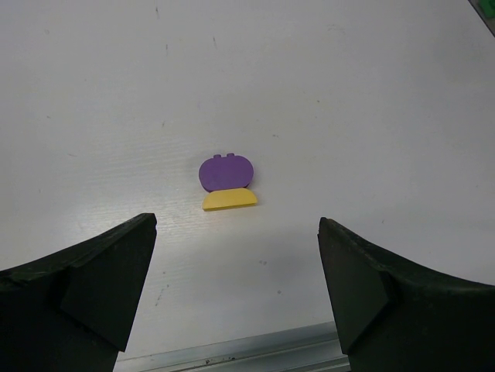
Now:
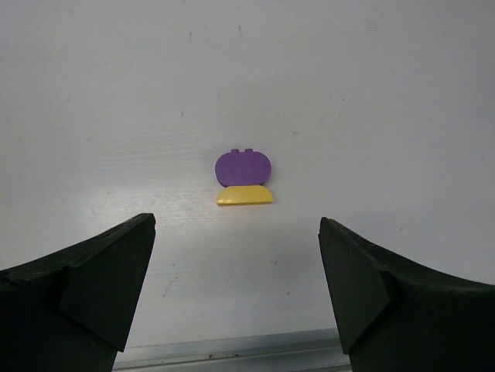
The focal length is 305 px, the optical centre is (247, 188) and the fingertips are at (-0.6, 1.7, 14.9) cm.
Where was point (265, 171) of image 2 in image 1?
[248, 174]
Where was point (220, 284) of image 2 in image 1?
[212, 288]
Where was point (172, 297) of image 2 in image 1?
[164, 305]
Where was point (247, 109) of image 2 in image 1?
[227, 116]
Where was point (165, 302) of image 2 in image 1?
[158, 311]
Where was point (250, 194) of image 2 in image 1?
[235, 197]
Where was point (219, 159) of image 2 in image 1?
[202, 165]
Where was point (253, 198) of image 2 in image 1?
[237, 201]
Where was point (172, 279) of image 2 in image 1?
[164, 287]
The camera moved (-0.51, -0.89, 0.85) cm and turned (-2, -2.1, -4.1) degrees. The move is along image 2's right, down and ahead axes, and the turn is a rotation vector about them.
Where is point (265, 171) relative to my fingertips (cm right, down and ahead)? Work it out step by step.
Same point in image 1: (248, 174)
Lens distortion: small
Without the rotation = (248, 174) rotated by (2, 2.1, 4.1) degrees = (261, 164)
Parallax in y = 164 - 171 = -7 px, too small to triangulate
Estimated depth ~ 34.1 cm
Right of the camera = (x - centre x) * depth / focal length = (265 - 247) * 34.1 / 305 = 2.0 cm
Down from the camera = (y - centre y) * depth / focal length = (171 - 188) * 34.1 / 305 = -1.9 cm
From the fingertips = (right, down, depth) - fingertips = (2.0, -1.9, 34.1) - (-0.6, 1.7, 14.9) = (2.6, -3.6, 19.2) cm
Would the fingertips close on that exact spot? no
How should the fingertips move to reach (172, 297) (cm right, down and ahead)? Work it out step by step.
Same point in image 1: (164, 305)
Lens distortion: small, but there's too little parallax to triangulate reliably
Estimated depth ~ 35.0 cm
Right of the camera = (x - centre x) * depth / focal length = (172 - 247) * 35.0 / 305 = -8.6 cm
Down from the camera = (y - centre y) * depth / focal length = (297 - 188) * 35.0 / 305 = 12.5 cm
From the fingertips = (right, down, depth) - fingertips = (-8.6, 12.5, 35.0) - (-0.6, 1.7, 14.9) = (-8.0, 10.8, 20.1) cm
Would the fingertips close on that exact spot? no
